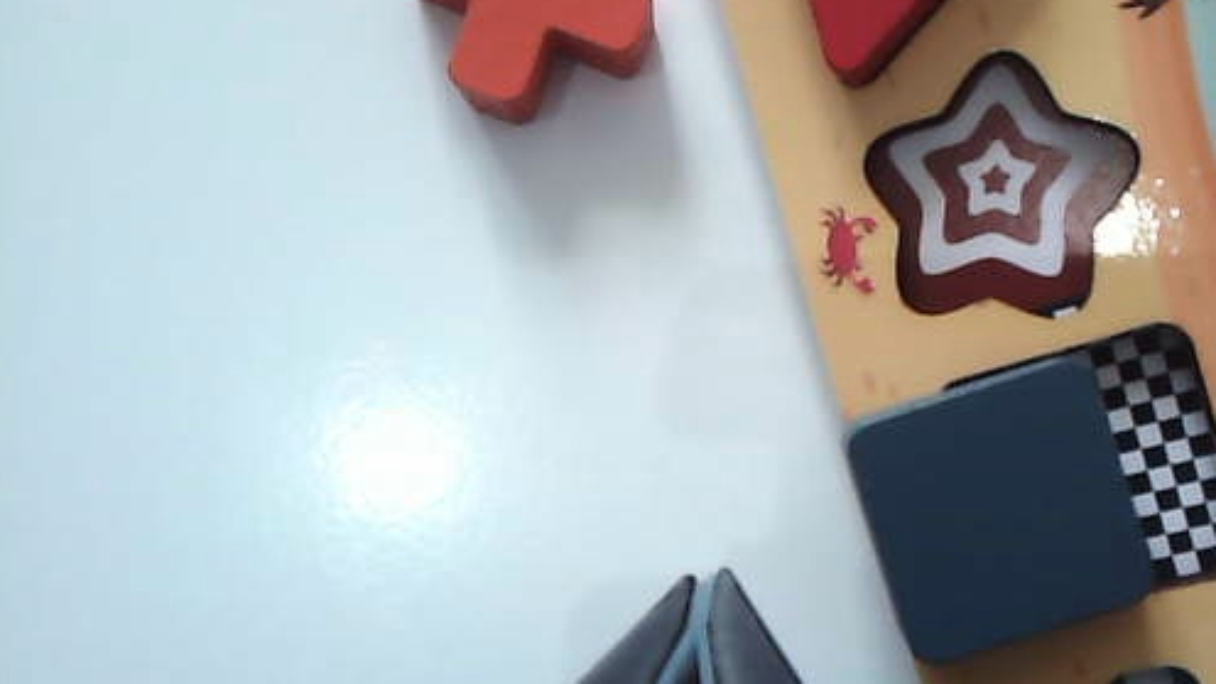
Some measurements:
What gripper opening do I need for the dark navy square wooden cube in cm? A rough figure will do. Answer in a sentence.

A gripper closing on the dark navy square wooden cube needs an opening of about 3 centimeters.

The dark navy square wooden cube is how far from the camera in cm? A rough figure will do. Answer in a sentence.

The range from the camera to the dark navy square wooden cube is 14 centimeters.

